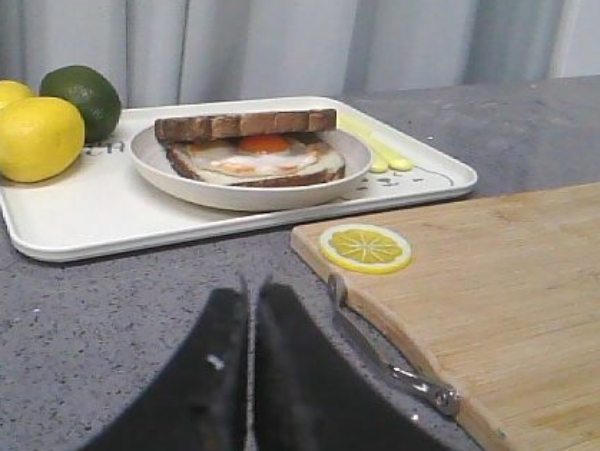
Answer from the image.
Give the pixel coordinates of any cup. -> I can't tell, because I don't see any cup.
What distance separates the tray seen at (78,222) from the camera? In cm, please. -> Somewhere near 48.5 cm.
